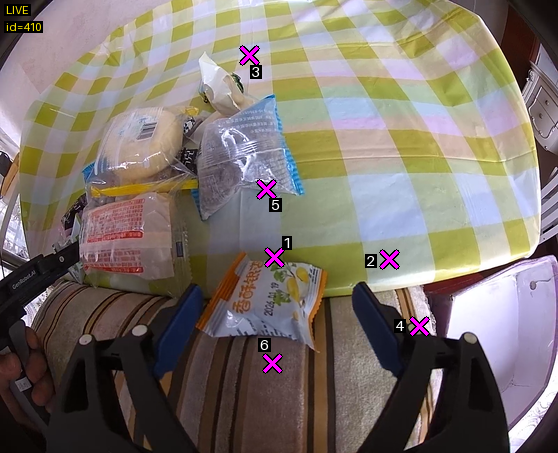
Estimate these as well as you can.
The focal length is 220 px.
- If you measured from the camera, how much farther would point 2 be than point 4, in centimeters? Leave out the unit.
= 7.1
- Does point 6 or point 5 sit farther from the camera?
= point 5
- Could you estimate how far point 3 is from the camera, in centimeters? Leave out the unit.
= 27.9
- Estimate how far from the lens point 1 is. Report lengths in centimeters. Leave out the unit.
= 14.9
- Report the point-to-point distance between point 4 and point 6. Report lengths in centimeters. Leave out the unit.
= 7.4
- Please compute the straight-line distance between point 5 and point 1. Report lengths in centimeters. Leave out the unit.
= 4.8
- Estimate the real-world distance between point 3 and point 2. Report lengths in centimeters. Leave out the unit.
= 37.5
